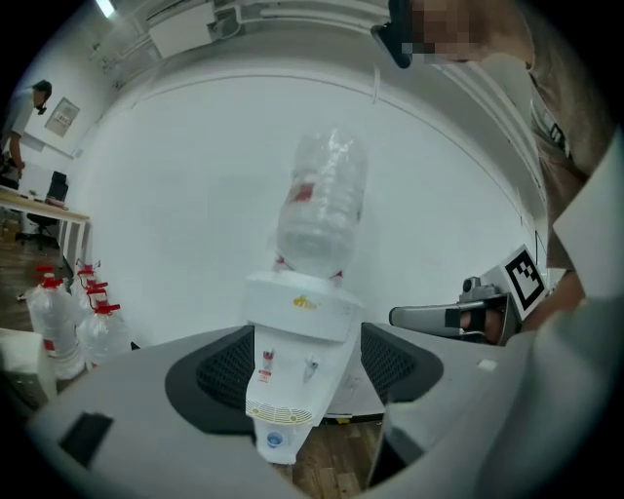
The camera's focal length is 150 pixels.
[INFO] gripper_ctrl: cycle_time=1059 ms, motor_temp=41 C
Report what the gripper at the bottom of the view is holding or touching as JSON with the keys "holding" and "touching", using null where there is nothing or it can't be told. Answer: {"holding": null, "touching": null}
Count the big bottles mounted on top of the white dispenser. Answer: Just one
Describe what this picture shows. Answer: A fisheye view from a gripper facing a white water dispenser with a large clear bottle on top, with more bottles on the left and people at the edges of the room.
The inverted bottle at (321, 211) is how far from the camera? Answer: Roughly 373 mm.
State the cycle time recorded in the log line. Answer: The recorded cycle time is 1059 ms.
